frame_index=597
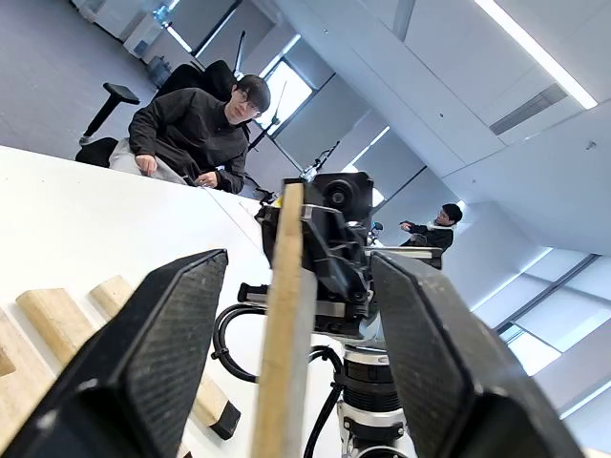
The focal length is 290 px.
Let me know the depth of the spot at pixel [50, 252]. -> Approximately 342 mm.
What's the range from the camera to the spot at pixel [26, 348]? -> About 230 mm.
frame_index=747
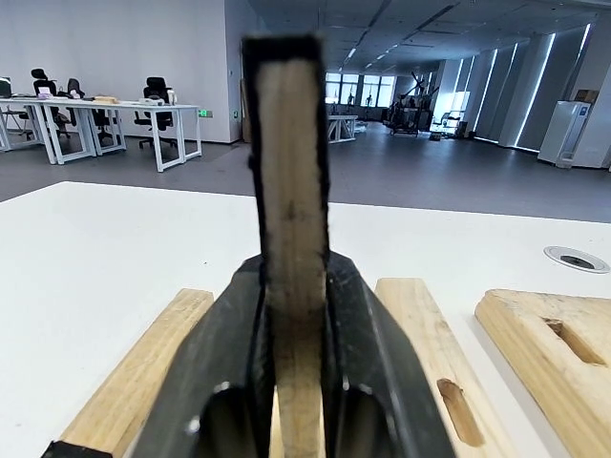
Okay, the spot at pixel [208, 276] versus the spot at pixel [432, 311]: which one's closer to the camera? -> The spot at pixel [432, 311], I think.
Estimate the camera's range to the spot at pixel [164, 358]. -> About 125 mm from the camera.
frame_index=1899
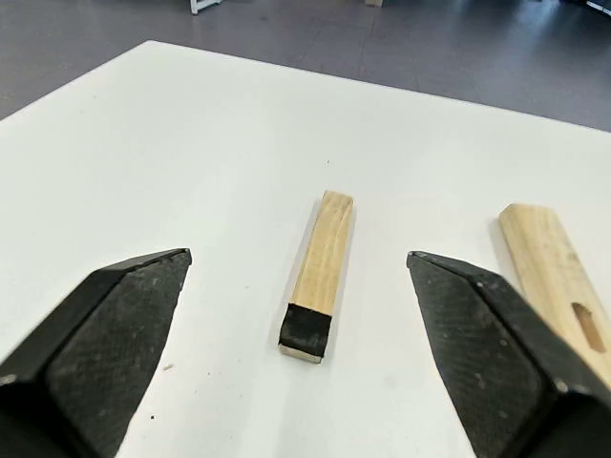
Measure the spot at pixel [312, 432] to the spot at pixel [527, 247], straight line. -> Just about 181 mm.
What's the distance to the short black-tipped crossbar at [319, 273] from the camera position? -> Estimated at 170 mm.
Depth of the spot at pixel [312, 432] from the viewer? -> Close to 130 mm.
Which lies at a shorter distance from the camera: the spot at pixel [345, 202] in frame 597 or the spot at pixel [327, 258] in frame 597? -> It looks like the spot at pixel [327, 258] in frame 597 is nearer.
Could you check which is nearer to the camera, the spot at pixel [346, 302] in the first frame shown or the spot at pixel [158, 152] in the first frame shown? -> The spot at pixel [346, 302] in the first frame shown is closest.
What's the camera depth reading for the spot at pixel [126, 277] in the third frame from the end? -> Maybe 409 mm.
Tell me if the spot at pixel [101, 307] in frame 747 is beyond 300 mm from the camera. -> no
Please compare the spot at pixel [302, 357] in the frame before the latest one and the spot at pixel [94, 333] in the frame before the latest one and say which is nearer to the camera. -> I'd say the spot at pixel [302, 357] in the frame before the latest one.
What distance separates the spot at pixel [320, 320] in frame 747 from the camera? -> It's roughly 65 mm from the lens.
